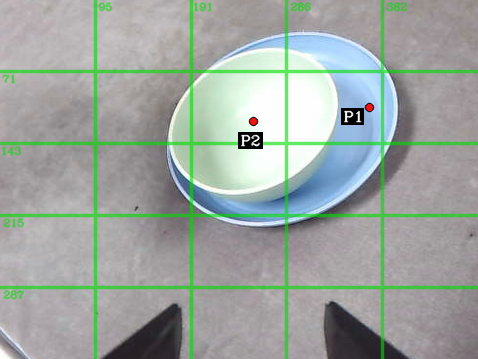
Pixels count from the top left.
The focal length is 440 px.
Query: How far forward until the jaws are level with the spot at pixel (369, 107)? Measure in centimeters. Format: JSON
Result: {"value_cm": 27.7}
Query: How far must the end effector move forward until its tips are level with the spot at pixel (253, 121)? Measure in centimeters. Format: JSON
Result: {"value_cm": 29.4}
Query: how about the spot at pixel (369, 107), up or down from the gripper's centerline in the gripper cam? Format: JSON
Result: {"value": "up"}
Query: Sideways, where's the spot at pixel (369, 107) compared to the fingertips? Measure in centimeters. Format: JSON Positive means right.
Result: {"right_cm": 10.1}
